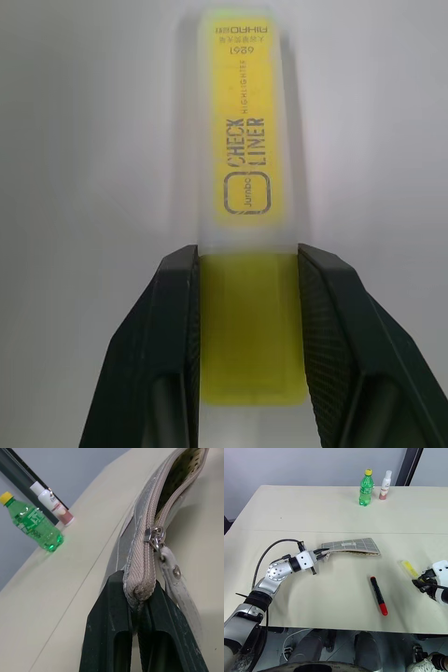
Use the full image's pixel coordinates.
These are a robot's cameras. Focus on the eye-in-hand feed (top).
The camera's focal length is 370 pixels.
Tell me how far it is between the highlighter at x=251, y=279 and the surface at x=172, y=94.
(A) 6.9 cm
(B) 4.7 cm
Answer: A
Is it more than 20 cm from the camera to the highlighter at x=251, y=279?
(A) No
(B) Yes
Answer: A
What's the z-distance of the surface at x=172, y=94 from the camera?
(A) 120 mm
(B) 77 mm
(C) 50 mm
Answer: A
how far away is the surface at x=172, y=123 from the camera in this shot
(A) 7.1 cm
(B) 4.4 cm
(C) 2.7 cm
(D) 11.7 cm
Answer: D
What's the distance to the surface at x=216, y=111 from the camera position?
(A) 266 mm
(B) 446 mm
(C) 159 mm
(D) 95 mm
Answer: D
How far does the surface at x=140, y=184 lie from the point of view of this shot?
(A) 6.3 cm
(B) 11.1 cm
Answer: B
